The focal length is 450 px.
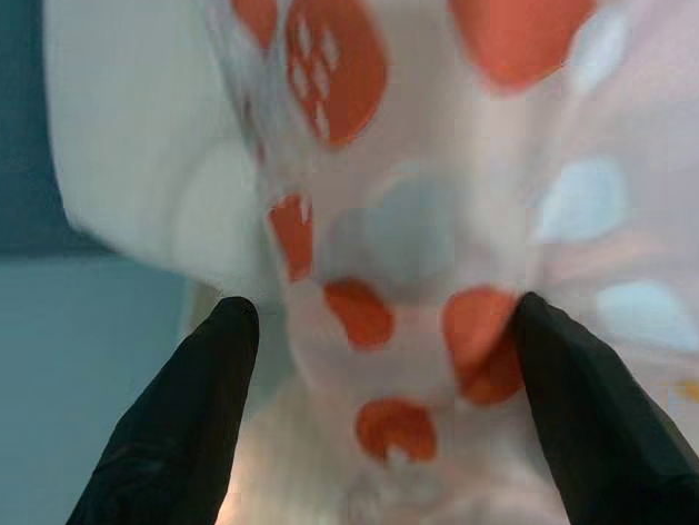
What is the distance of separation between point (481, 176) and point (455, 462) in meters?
0.069

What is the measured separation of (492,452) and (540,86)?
0.080m

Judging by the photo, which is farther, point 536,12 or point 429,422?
point 429,422

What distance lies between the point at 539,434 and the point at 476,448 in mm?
18

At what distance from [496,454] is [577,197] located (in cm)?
6.1

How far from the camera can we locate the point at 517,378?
10.0cm

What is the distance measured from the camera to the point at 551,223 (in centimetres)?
9.6

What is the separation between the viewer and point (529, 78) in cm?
8.0

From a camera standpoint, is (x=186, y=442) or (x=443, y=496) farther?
(x=443, y=496)

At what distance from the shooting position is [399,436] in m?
0.112

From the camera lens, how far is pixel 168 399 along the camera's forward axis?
0.229 feet

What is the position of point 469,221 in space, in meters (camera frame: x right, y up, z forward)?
(0.024, 0.008, 0.088)

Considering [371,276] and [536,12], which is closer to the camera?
[536,12]

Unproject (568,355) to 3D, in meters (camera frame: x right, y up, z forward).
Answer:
(0.040, -0.017, 0.082)

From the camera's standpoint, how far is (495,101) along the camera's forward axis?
0.081 m

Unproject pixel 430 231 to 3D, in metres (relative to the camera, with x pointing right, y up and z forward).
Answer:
(0.016, 0.006, 0.091)

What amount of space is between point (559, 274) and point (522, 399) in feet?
0.096

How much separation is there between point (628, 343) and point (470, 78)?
7.0cm

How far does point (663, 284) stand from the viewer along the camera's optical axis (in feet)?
0.326

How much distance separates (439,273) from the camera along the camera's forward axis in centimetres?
9.4

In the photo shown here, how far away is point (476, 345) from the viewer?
9.7 cm
